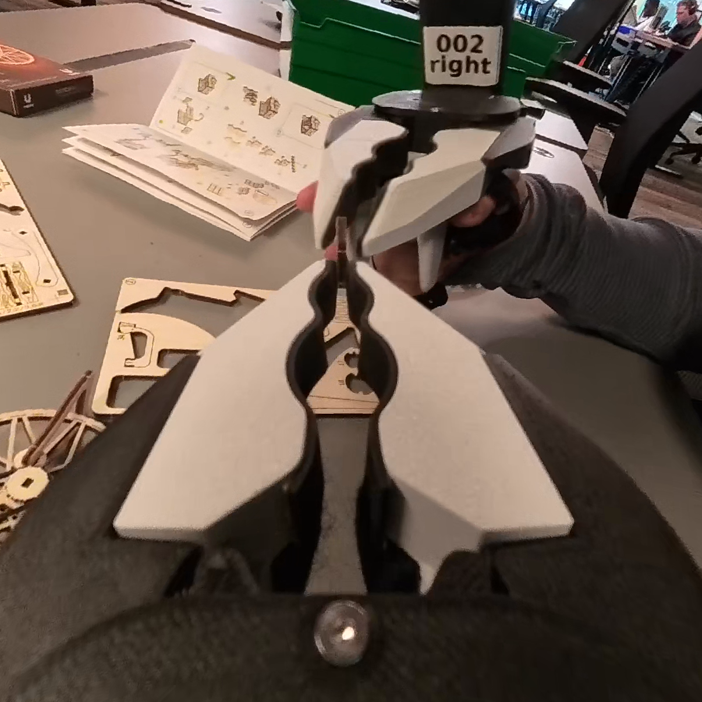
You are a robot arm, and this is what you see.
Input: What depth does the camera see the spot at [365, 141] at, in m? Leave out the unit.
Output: 0.188
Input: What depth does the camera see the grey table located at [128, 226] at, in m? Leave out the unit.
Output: 0.292
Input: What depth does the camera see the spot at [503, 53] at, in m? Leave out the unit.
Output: 0.223
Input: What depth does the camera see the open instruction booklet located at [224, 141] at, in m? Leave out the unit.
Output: 0.387
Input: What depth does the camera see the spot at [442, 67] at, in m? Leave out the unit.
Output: 0.237
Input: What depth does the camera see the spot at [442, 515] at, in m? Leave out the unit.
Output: 0.068
